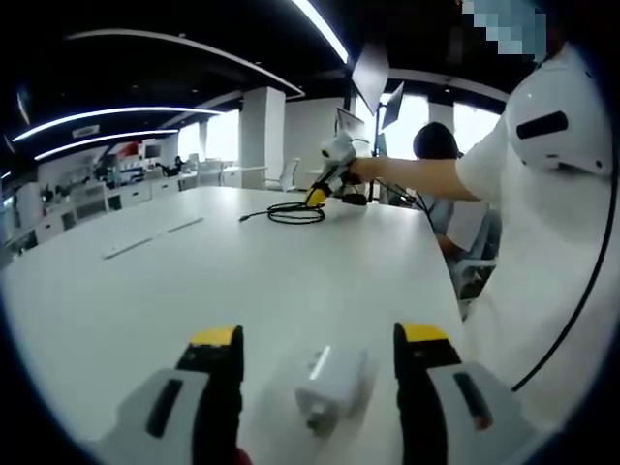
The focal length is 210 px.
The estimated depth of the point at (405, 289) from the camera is 0.25 m.
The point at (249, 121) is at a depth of 3.81 m.
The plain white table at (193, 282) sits 0.23 m from the camera.
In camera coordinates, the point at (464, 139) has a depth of 3.26 m.
